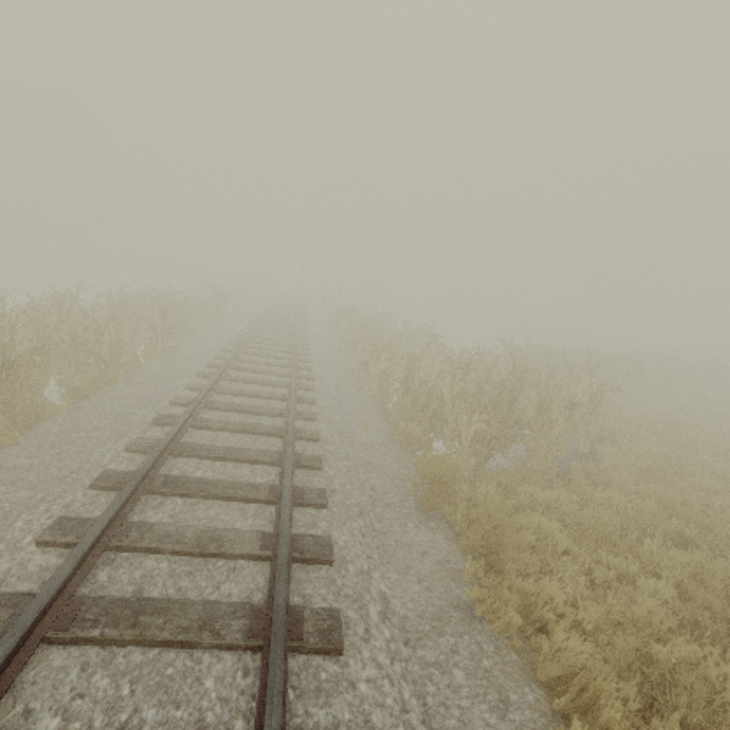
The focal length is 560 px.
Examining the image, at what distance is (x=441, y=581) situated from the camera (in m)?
5.51

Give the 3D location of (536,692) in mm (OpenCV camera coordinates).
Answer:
(1313, 2488, 4290)

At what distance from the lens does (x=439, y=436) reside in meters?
12.7

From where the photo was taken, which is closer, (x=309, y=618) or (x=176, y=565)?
(x=309, y=618)

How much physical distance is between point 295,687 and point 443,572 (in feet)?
7.68

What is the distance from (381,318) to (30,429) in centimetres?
2187

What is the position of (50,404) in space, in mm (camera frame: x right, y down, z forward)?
(-5443, 675, 10150)

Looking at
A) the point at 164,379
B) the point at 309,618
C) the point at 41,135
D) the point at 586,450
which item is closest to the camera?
the point at 309,618

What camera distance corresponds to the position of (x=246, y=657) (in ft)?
12.8

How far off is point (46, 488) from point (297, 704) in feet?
13.2

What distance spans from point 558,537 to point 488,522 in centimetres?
116

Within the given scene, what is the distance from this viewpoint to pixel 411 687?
3972mm

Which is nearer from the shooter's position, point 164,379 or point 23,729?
point 23,729

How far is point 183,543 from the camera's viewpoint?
16.9 feet

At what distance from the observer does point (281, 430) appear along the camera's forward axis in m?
8.94

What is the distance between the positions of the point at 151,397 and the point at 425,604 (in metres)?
7.01

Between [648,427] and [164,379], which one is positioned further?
[648,427]

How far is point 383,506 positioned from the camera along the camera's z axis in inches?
281

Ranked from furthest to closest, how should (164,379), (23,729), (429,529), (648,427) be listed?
1. (648,427)
2. (164,379)
3. (429,529)
4. (23,729)
